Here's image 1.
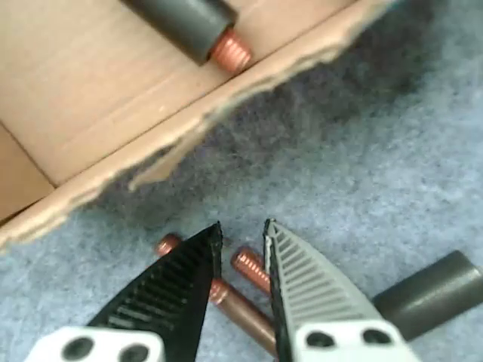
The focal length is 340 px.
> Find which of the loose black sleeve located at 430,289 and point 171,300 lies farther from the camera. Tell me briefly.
the loose black sleeve located at 430,289
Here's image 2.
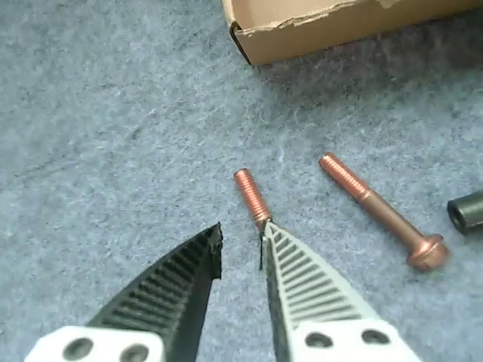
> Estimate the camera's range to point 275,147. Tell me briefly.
The camera is 18.7 centimetres from point 275,147.
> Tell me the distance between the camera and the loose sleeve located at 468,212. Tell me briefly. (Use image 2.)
Its depth is about 15.4 centimetres.
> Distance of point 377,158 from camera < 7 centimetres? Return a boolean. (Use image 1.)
false
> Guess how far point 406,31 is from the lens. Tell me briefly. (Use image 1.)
About 10.1 centimetres.
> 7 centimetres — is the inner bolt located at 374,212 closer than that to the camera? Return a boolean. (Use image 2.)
false
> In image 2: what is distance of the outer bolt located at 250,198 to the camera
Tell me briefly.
The depth is 18.5 centimetres.
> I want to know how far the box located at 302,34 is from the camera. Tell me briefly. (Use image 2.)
The depth is 14.8 centimetres.
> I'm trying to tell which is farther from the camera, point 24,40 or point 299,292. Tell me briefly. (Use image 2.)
Looks like point 24,40.
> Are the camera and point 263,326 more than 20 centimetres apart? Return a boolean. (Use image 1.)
false
